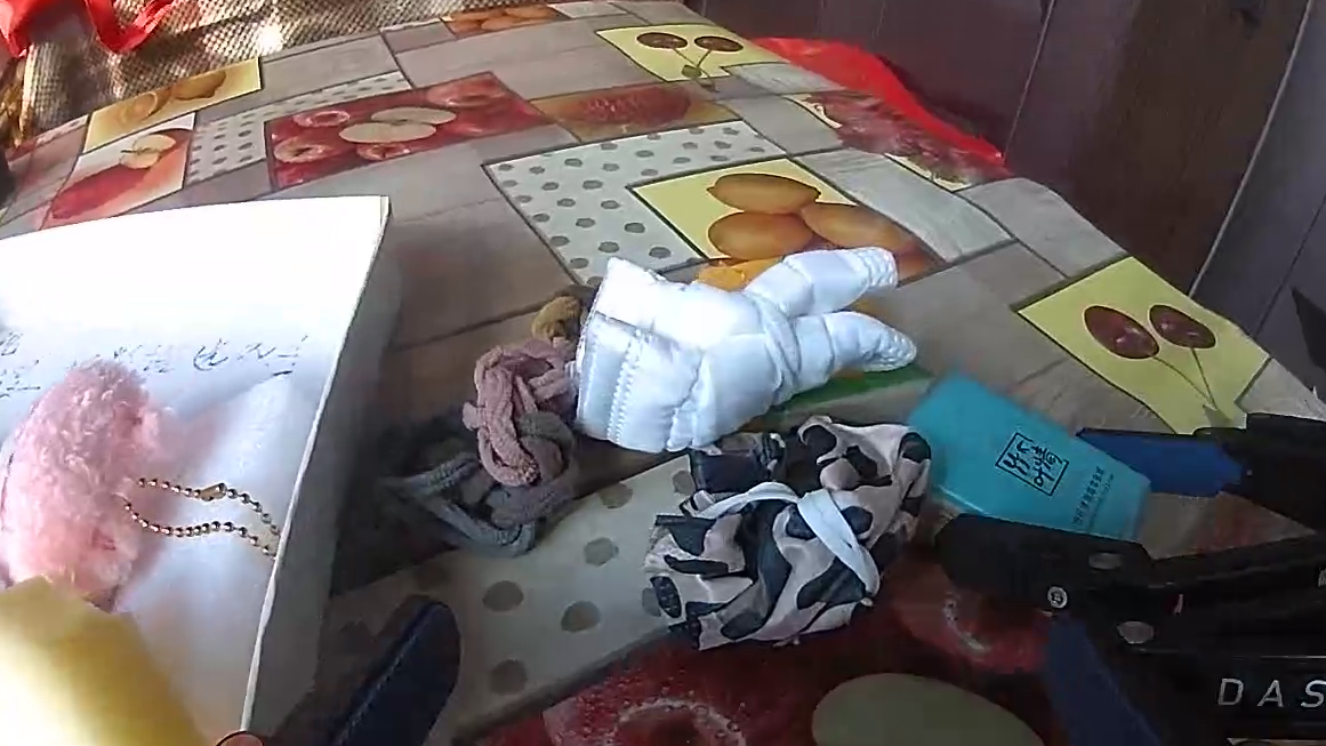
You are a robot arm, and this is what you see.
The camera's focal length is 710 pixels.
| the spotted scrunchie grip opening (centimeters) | 6.0 |
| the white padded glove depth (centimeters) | 15.7 |
